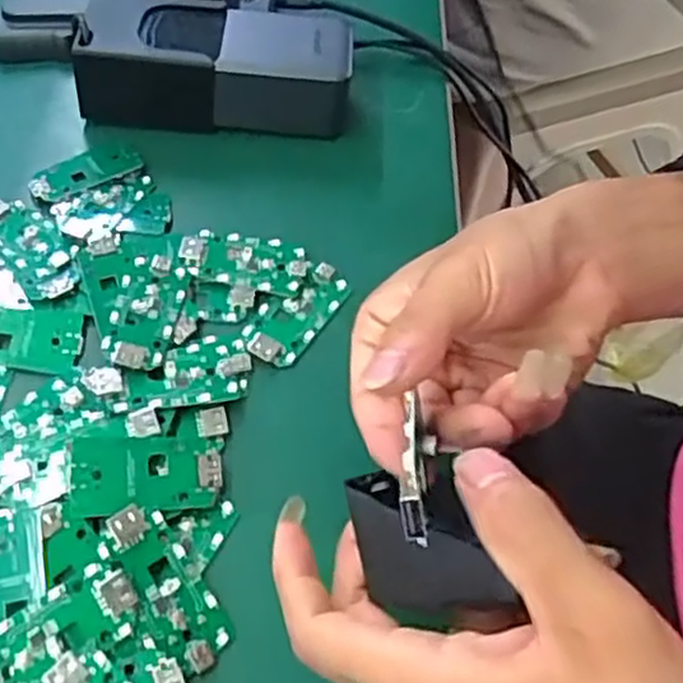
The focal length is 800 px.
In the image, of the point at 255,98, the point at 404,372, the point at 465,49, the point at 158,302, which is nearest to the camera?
the point at 404,372

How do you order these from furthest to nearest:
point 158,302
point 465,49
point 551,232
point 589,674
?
1. point 465,49
2. point 158,302
3. point 551,232
4. point 589,674

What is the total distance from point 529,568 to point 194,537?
0.154m

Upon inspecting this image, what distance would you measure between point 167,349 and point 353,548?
13.1 centimetres

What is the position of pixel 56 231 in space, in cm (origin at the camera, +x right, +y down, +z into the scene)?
(-14.9, -5.7, 39.8)

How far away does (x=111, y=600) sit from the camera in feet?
1.017

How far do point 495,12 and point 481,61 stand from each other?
0.195ft

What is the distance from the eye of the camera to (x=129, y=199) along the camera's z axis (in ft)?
1.380

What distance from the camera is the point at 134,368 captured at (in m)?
0.361

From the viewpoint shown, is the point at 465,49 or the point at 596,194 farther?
the point at 465,49

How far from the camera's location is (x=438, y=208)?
0.432 m

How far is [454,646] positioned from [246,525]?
5.10 inches

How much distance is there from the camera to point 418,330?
11.00 inches

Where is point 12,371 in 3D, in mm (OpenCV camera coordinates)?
(-156, 15, 365)

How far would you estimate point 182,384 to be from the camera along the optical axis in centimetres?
36.6

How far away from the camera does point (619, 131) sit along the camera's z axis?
91.2 cm

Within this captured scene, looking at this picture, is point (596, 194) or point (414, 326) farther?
point (596, 194)

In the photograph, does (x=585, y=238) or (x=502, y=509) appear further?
(x=585, y=238)

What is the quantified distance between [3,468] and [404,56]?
349 mm

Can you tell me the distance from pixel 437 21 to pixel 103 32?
9.43 inches

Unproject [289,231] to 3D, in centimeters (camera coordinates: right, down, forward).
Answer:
(-2.8, -5.9, 42.0)

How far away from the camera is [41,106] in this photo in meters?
0.466

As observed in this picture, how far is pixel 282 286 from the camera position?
1.318 feet
